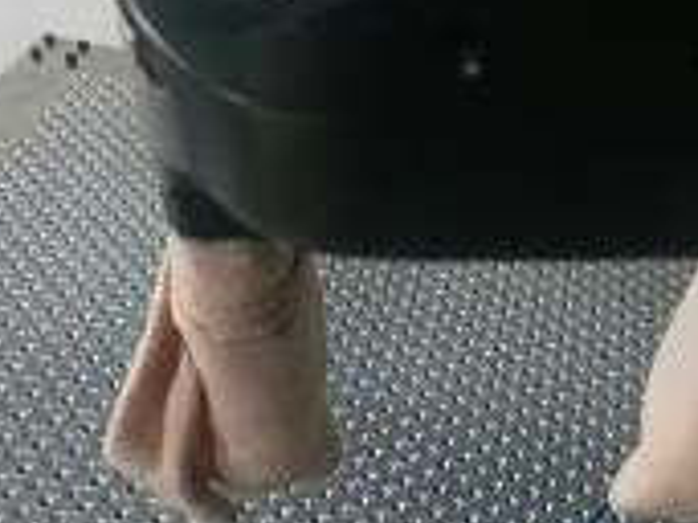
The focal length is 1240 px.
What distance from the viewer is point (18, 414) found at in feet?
2.311

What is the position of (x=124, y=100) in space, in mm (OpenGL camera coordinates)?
(-182, 130, -1042)

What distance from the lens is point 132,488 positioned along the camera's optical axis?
66.3cm

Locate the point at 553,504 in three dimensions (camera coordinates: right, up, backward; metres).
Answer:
(0.112, -0.133, -0.668)

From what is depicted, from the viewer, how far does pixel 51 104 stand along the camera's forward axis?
1024mm

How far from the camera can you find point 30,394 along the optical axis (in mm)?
721

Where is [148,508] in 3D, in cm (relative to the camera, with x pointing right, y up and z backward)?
(-10.4, -12.9, -64.5)

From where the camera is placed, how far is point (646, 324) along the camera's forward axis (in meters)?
0.817

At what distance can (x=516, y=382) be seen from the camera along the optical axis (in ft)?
2.485

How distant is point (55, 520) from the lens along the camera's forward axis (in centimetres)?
63.7

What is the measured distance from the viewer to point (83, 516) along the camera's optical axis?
64.1 cm

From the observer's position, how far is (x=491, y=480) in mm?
680
